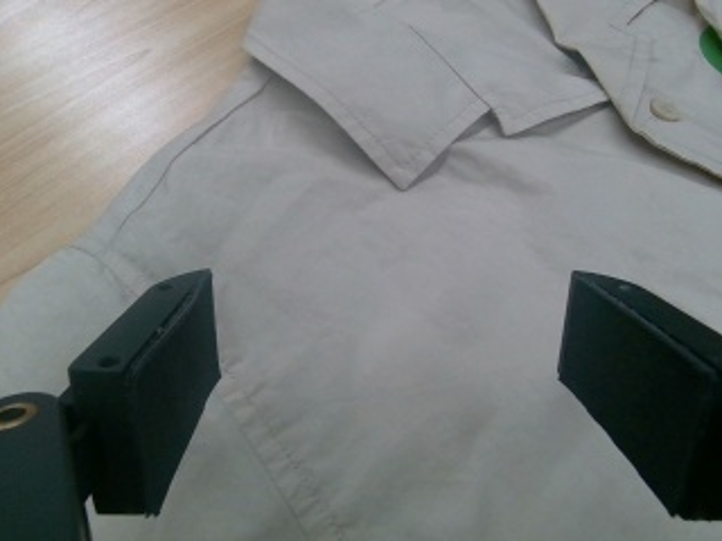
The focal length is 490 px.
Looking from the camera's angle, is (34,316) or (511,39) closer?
(34,316)

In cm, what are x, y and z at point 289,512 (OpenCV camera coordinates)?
(-1.7, 5.7, 11.4)

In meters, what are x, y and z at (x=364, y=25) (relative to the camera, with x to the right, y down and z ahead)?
(0.001, -0.086, 0.171)

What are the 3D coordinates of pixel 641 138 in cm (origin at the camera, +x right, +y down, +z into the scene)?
(9.5, -4.5, 16.9)

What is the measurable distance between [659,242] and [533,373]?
0.06 metres

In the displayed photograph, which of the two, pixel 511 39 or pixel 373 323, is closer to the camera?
pixel 373 323

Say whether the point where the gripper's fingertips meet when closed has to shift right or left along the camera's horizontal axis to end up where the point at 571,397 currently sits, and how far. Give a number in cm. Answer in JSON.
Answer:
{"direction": "right", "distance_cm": 4.7}

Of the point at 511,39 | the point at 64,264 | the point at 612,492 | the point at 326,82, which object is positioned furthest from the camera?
the point at 511,39

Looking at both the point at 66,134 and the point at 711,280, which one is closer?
the point at 711,280

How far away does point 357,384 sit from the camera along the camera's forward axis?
5.09 inches

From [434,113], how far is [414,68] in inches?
0.74

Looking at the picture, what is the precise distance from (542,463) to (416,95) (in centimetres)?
11.7

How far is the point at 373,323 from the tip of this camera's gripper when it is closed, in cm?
2.6

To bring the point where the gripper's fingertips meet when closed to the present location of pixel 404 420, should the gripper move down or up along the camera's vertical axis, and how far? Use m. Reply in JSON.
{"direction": "down", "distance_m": 0.032}

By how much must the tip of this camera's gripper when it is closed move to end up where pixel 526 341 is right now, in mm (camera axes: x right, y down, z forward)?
(38, 13, 20)

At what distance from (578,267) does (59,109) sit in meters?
0.19

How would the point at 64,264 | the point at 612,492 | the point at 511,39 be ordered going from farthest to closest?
the point at 511,39 → the point at 64,264 → the point at 612,492

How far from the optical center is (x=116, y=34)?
20.5 cm

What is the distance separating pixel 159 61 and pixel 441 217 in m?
0.14

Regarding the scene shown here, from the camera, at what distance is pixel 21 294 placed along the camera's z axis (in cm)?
13.8

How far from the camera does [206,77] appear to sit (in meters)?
0.19

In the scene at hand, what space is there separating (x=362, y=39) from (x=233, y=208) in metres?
0.07

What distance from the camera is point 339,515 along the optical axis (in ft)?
0.37

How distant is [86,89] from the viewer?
0.19 meters

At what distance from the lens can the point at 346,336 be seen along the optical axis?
0.14 m

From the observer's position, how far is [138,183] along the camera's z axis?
15.5 cm

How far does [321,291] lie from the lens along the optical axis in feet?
0.46
